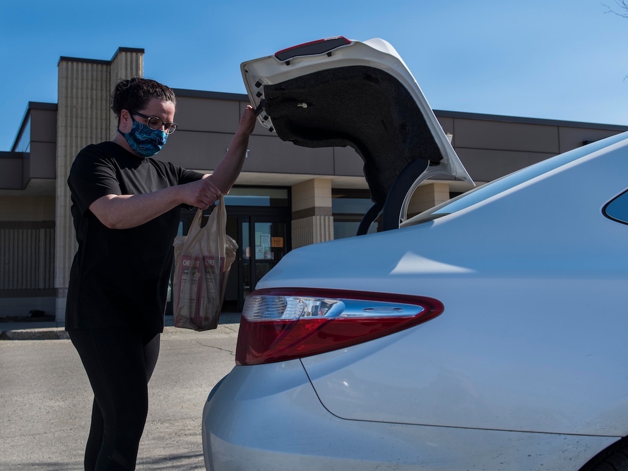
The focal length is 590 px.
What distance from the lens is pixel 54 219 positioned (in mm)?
15397

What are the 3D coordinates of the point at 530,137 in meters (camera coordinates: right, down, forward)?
(5.30, -2.39, 14.44)

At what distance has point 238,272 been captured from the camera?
46.5 ft

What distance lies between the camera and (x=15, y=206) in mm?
15112

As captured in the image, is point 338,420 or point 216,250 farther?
point 216,250

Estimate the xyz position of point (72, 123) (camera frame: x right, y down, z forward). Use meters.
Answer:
(-5.01, -2.31, 12.10)

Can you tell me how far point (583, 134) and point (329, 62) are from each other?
1464 cm

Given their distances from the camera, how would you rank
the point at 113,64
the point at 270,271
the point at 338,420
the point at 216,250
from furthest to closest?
the point at 113,64 → the point at 216,250 → the point at 270,271 → the point at 338,420

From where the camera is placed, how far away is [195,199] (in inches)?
84.7

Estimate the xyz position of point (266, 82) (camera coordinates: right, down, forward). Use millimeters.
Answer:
(-189, -610, 2343)

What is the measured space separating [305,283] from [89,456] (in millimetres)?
1395

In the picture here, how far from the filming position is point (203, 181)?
7.13 feet

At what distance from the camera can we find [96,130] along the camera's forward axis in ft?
40.7

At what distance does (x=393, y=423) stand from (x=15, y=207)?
15839 mm

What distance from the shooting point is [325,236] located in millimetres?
13762

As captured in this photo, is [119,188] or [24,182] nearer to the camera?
[119,188]

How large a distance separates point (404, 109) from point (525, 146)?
13283 millimetres

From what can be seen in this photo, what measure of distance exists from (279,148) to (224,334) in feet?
14.2

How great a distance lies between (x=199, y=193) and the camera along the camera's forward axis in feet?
7.08

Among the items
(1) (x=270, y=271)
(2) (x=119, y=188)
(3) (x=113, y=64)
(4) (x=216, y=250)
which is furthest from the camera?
(3) (x=113, y=64)

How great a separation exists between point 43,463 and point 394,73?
3175 mm

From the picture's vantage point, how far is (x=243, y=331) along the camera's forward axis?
68.5 inches
